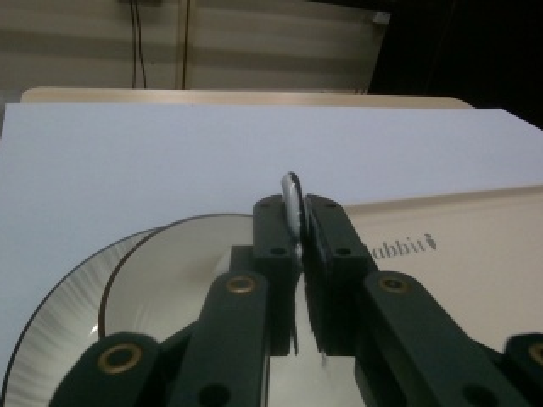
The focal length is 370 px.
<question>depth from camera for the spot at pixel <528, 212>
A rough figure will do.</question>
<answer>Roughly 40 cm.</answer>
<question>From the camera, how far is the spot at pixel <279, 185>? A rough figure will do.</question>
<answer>Roughly 35 cm.</answer>
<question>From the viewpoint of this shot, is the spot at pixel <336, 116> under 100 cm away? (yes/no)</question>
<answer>Yes.</answer>
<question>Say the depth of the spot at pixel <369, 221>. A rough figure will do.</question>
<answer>Roughly 33 cm.</answer>
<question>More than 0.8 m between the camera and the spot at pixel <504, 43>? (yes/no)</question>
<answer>Yes.</answer>
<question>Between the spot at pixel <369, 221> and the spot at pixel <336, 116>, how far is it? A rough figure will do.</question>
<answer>Roughly 23 cm.</answer>
